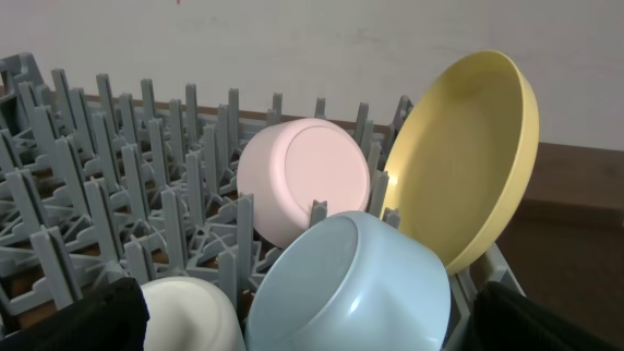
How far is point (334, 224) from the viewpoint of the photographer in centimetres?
20.4

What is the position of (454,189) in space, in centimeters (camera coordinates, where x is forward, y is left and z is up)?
(28.3, -11.3, -1.1)

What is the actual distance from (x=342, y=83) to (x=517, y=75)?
38.7cm

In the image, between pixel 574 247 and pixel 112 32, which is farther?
pixel 112 32

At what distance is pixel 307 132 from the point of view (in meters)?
0.285

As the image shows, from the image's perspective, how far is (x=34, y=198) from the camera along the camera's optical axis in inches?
10.10

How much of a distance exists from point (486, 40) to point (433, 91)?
30.1cm

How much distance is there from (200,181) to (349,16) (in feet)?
1.206

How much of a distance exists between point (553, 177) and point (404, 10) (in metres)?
0.336

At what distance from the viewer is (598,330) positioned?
0.966 feet

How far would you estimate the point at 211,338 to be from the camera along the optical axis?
0.142m

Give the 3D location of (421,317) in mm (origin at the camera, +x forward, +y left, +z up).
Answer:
(155, -48, -62)

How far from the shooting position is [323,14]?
0.529 metres

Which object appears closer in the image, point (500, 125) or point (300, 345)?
point (300, 345)

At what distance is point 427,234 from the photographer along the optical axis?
0.971ft

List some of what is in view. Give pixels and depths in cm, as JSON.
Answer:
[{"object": "cup", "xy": [187, 325], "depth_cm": 14.3}]

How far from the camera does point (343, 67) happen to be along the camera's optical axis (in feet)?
1.872

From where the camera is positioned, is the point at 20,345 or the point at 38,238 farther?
the point at 38,238
